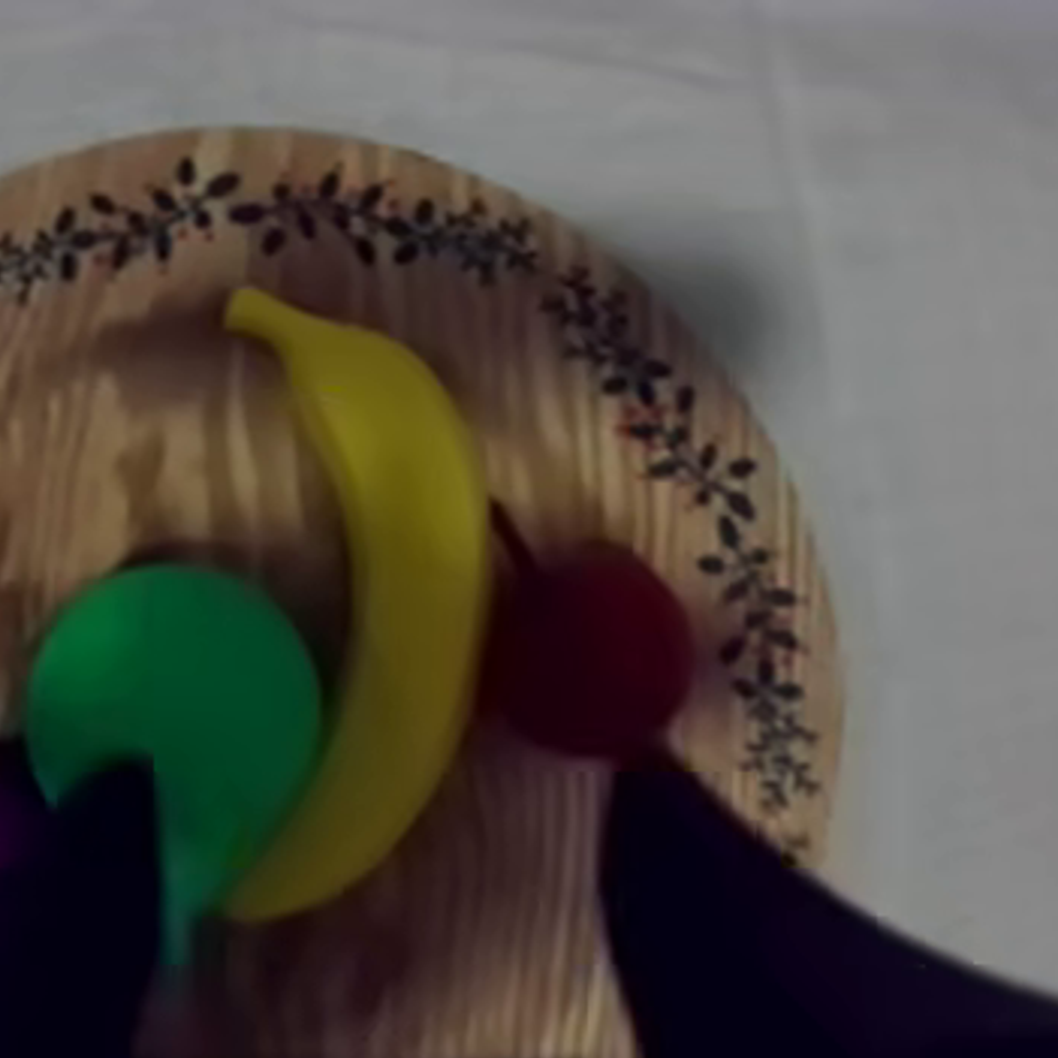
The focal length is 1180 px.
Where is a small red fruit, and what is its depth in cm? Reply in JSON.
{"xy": [589, 649], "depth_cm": 26.0}
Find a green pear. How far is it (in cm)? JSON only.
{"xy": [173, 700], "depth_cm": 23.3}
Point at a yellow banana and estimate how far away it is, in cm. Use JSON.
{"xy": [393, 556], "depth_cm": 26.1}
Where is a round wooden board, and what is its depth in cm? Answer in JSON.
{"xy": [257, 227], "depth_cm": 28.2}
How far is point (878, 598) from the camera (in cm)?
30.7
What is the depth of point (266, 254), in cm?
28.3
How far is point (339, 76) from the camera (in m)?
0.291
